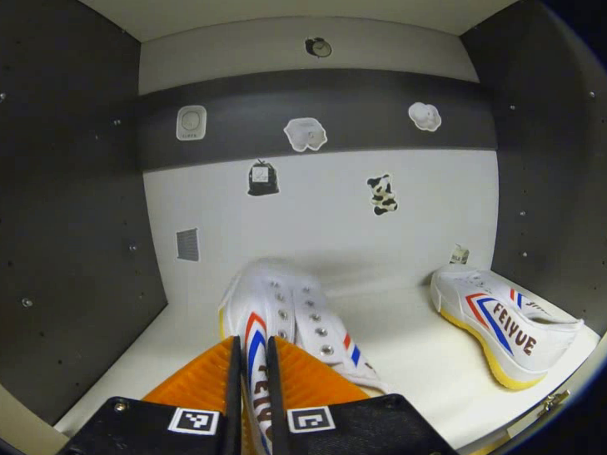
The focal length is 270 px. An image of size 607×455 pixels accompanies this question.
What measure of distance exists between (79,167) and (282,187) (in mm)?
211

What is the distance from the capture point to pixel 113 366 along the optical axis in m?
0.17

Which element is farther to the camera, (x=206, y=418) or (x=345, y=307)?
(x=345, y=307)

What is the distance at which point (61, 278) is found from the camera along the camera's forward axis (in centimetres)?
13.2

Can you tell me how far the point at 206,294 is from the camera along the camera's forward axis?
0.32 metres

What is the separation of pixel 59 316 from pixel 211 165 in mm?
235

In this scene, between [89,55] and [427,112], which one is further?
[427,112]

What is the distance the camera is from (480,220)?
0.32 meters

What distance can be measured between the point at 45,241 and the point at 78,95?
151 mm

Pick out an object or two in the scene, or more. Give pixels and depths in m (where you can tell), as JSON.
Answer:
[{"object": "white shoe", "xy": [288, 308]}, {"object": "white shelf", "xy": [430, 370], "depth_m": 0.178}]

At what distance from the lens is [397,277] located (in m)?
0.33

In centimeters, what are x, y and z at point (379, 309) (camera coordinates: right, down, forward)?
(9.6, 11.1, 30.2)

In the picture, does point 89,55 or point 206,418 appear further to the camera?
point 89,55

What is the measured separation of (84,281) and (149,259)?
0.404 ft

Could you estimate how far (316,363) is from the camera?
11.0 centimetres

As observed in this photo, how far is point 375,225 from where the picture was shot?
31.0 centimetres

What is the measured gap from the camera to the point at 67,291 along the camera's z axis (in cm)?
13.7

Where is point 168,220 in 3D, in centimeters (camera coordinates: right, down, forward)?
(-16.3, -1.0, 29.2)
